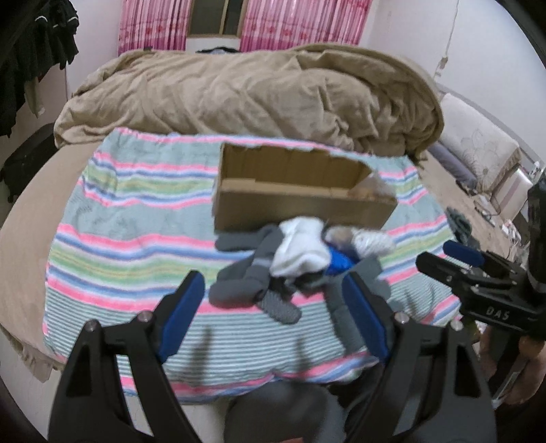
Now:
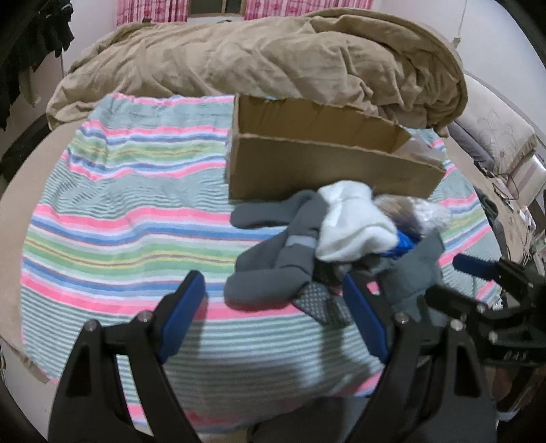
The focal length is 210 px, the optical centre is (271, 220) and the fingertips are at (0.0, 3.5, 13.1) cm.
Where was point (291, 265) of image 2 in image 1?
[253, 278]
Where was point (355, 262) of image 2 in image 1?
[298, 277]
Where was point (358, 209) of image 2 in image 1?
[301, 240]
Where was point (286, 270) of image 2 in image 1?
[249, 281]
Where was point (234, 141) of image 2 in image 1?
[217, 191]
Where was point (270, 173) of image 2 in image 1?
[243, 213]
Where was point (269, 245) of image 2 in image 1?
[240, 264]
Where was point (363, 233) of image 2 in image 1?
[300, 258]
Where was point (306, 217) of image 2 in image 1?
[266, 245]
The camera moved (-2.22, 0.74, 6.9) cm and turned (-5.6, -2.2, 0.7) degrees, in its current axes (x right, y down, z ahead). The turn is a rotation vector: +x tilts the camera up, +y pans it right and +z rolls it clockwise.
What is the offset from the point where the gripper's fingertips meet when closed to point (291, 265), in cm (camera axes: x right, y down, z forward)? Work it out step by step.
Match in image 1: (253, 278)
Lens distortion: small
Without the rotation = (253, 278) rotated by (5.6, 2.2, -0.7) degrees = (262, 256)
Parallax in x = 262 - 291 = -29 px
Pixels from centre = 262 - 271 = -9 px
Depth = (focal length · move right - pixels from centre · move ahead) / parallax = (210 · (-2.22) - (-9) · 6.9) / (-29) = (-466.2 - (-62.1)) / (-29) = -404.1 / (-29) = 13.9 cm
Right of the camera = (x - centre x) · depth / focal length = (291 - 271) · 13.9 / 210 = 1.3 cm
Down from the camera = (y - centre y) · depth / focal length = (265 - 220) · 13.9 / 210 = 3.0 cm
Offset = (right, down, depth) - fingertips = (1.3, 3.0, 13.9) - (0.0, 3.5, 13.1) = (1.3, -0.5, 0.8) cm
If I closed now, would that point be between the fingertips? maybe
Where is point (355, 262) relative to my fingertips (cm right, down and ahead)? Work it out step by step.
Match in image 1: (298, 277)
Lens distortion: too large to triangulate
Estimated depth ≈ 13.3 cm
Right of the camera ≈ 5.7 cm
Down from the camera ≈ 2.8 cm
Offset = (right, down, depth) - fingertips = (5.7, 2.8, 13.3) - (0.0, 3.5, 13.1) = (5.7, -0.7, 0.2) cm
If I closed now, would that point be between the fingertips? no
